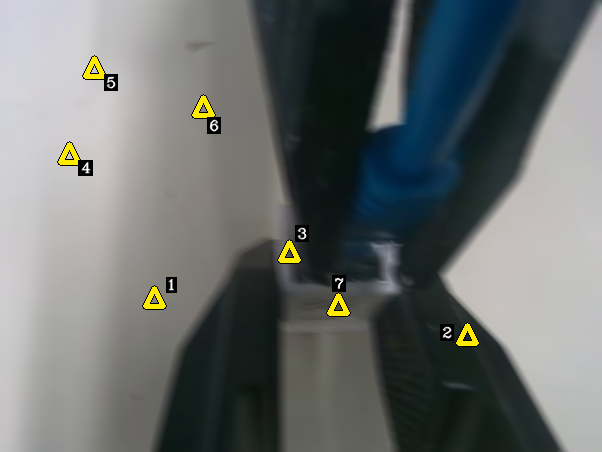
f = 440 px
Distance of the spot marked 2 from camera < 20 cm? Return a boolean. true
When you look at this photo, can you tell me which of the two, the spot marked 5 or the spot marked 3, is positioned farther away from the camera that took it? spot marked 5
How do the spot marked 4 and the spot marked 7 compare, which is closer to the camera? spot marked 7
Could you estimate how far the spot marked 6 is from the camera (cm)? 11.8
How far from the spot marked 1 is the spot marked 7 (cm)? 4.7
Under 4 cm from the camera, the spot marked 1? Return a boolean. false
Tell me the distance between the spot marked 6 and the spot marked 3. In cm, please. 5.9
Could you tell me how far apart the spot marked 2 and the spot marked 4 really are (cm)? 10.3
